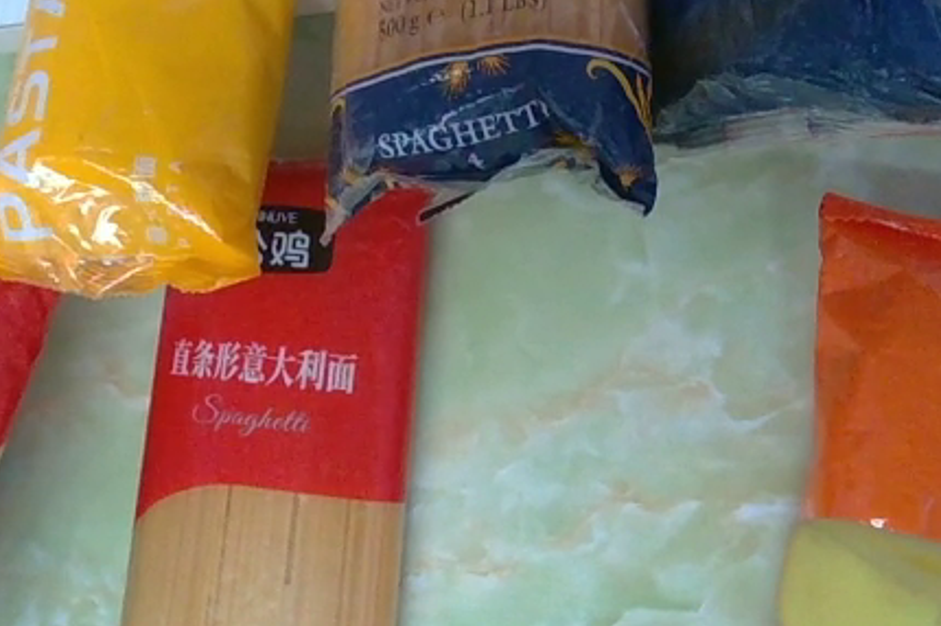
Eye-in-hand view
<question>After a quarter turn to the left, which edge would the yellow pack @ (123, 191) be closer to, the top or bottom?</question>
<answer>bottom</answer>
<question>Would shoving the yellow pack leftward bring it closer to the middle of the picture?</question>
<answer>no</answer>
